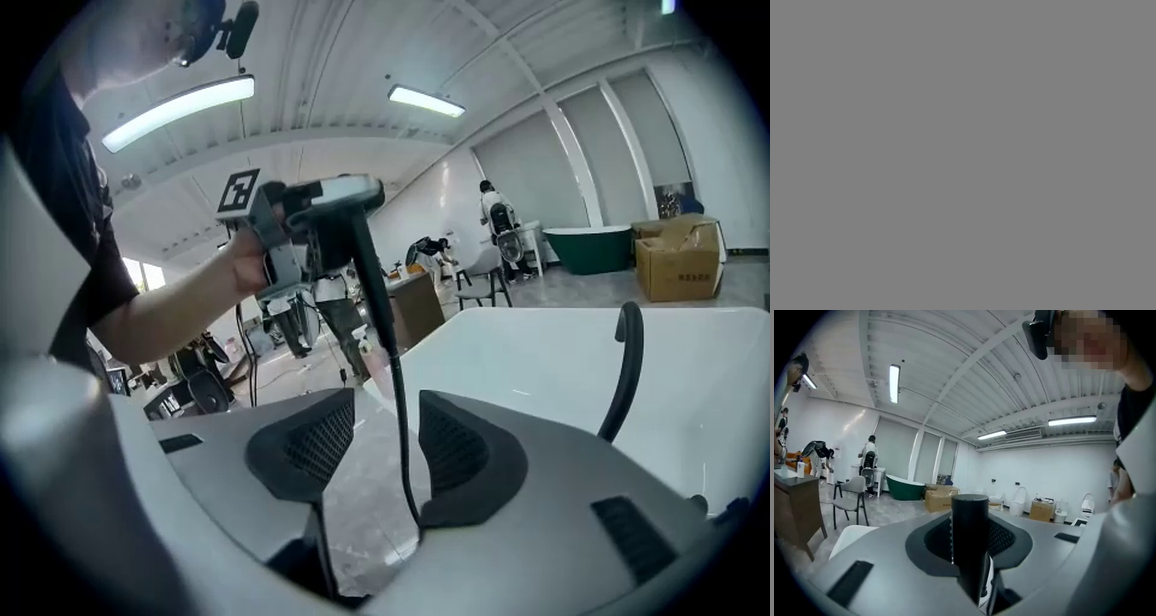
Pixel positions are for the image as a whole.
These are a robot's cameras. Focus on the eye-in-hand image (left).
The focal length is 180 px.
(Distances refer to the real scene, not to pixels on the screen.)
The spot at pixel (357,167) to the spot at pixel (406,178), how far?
1.60 m.
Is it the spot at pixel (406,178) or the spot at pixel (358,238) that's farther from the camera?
The spot at pixel (406,178).
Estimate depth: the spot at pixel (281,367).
2.81 m.
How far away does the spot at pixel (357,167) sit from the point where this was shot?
2.98 m.
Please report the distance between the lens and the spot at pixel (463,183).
3.17 m.
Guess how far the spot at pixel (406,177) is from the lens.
4.02 m.
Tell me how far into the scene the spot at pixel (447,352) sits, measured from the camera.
0.86 m.
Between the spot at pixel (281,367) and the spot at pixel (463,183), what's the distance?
4.89 m.
